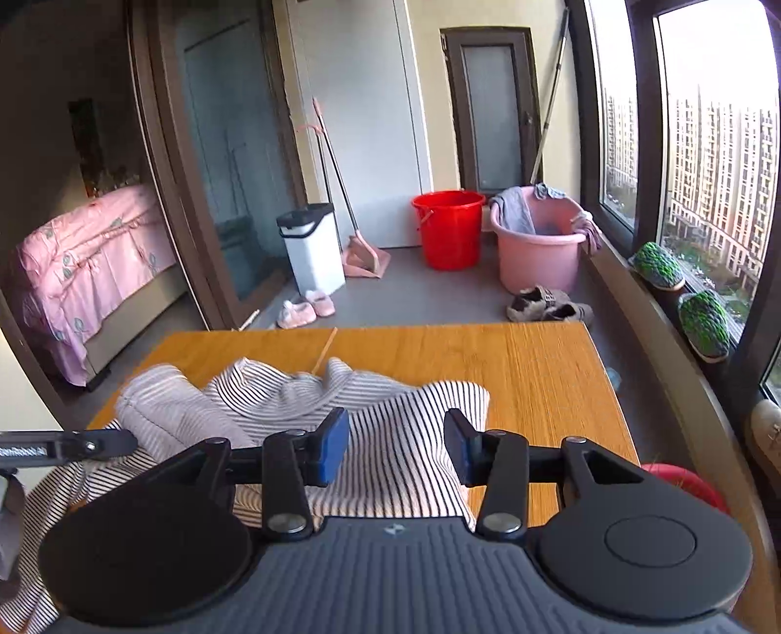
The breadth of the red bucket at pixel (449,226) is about 0.29 m.
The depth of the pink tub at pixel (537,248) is 1.23 m.
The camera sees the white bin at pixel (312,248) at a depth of 1.46 m.
